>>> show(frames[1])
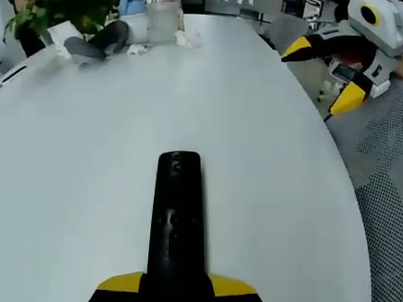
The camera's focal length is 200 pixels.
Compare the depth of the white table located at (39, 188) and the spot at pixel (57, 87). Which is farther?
The spot at pixel (57, 87).
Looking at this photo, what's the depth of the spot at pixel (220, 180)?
17.5 cm.
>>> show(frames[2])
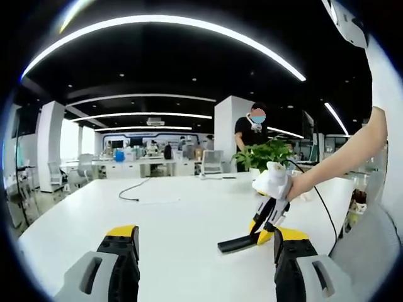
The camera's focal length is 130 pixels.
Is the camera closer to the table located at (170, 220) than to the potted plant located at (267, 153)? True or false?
True.
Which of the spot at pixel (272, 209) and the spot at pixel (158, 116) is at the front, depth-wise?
Pretty sure it's the spot at pixel (272, 209).
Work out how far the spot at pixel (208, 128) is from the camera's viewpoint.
Approximately 511.9 cm.
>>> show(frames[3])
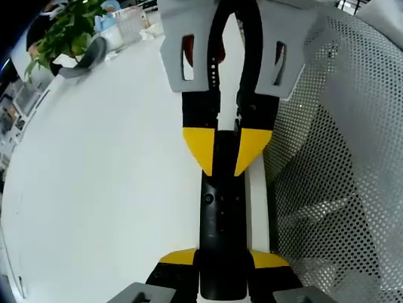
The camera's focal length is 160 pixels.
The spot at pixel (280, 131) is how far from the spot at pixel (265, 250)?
It comes to 13.4 cm.
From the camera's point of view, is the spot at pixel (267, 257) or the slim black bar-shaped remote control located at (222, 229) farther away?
The slim black bar-shaped remote control located at (222, 229) is the more distant one.
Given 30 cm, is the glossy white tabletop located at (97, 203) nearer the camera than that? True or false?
True.
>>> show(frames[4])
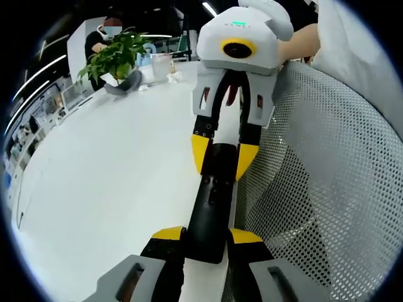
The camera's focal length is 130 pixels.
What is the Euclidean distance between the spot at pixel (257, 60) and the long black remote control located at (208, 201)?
~13.9 cm
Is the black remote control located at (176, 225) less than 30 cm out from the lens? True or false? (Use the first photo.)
True.
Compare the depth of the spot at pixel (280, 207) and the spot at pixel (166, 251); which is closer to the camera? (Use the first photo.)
The spot at pixel (166, 251) is closer.
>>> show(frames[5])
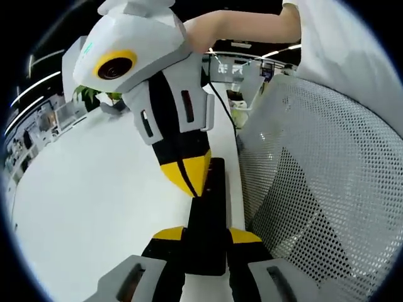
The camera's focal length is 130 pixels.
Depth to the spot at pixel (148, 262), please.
Depth: 5.0 cm.
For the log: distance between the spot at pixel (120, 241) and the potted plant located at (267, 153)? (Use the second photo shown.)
Around 76.7 cm.
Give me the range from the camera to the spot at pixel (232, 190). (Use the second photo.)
Roughly 76.7 cm.
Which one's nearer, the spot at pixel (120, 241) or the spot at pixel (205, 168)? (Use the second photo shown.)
The spot at pixel (120, 241) is nearer the lens.
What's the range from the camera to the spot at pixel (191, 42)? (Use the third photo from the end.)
Roughly 7.7 cm from the viewpoint.
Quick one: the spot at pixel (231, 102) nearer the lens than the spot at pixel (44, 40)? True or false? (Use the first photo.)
True.
